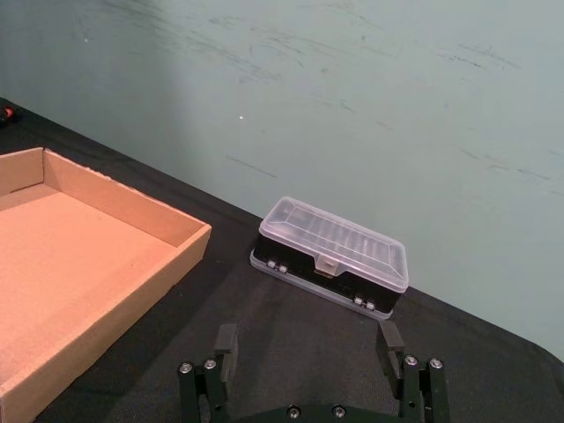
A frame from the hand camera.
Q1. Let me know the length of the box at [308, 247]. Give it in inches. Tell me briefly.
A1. Roughly 6.0 inches at its longest.

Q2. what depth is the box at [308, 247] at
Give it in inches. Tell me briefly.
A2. Approximately 13.4 inches.

